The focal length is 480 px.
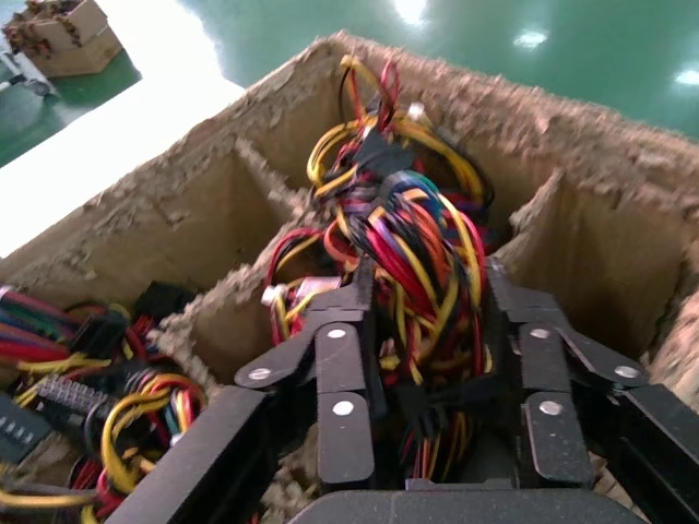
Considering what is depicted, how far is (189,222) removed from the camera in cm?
28.7

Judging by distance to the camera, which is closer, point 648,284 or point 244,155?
point 648,284

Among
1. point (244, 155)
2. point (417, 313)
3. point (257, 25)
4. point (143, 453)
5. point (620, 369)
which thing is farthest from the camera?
point (257, 25)

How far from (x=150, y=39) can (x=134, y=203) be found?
2893 mm

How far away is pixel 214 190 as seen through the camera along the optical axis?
28.8 cm

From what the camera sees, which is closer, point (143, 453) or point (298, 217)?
point (143, 453)

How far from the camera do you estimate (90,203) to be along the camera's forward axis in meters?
0.25

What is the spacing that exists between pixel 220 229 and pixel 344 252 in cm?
12.7

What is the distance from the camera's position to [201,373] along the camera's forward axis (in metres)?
0.21

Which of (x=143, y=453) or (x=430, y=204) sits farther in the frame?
(x=143, y=453)

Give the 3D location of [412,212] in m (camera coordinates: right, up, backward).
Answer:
(0.021, 0.016, -0.154)

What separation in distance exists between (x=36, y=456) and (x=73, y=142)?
0.79 metres

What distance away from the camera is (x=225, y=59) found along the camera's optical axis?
2388 mm

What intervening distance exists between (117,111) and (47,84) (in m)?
2.18

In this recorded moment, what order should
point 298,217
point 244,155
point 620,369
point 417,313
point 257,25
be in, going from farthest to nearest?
point 257,25 → point 244,155 → point 298,217 → point 417,313 → point 620,369

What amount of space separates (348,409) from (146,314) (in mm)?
215

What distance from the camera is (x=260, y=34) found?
2.45 m

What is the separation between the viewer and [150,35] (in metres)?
2.75

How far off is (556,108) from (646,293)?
9.9 centimetres

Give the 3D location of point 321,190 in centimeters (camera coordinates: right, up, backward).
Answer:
(-1.2, 3.1, -21.2)

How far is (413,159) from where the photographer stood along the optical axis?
20.9 centimetres

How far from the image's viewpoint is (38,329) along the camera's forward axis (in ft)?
0.77

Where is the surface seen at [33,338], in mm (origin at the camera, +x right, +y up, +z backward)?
(-144, -35, -230)
